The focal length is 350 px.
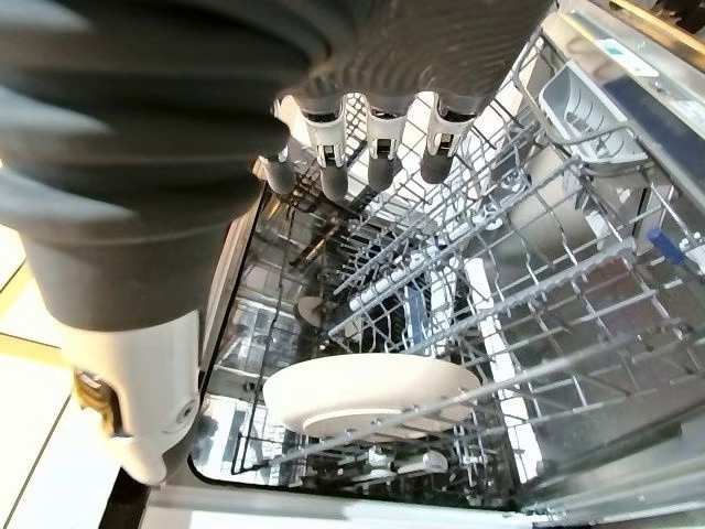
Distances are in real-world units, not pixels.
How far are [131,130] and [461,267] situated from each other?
424 millimetres

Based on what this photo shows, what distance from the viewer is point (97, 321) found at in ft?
0.212

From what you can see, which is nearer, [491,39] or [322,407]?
[491,39]

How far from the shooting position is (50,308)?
0.065 meters

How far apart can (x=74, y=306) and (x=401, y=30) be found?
0.078 m

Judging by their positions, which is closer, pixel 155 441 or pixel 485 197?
pixel 155 441

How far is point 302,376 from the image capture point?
0.258 m

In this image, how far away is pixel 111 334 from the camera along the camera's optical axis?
6.7cm

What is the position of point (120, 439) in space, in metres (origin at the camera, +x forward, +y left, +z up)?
(0.083, 0.051, -0.037)

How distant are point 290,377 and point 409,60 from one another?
0.230 meters

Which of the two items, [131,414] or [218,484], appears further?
[218,484]

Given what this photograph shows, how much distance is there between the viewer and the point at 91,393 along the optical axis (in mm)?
75

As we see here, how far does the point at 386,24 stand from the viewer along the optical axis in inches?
2.52

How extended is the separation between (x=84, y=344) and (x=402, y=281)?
405mm

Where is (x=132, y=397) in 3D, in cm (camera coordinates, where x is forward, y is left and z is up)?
(7.7, 4.5, -2.5)

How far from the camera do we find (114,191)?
51mm

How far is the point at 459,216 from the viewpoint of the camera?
427mm

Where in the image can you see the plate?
[369,397]
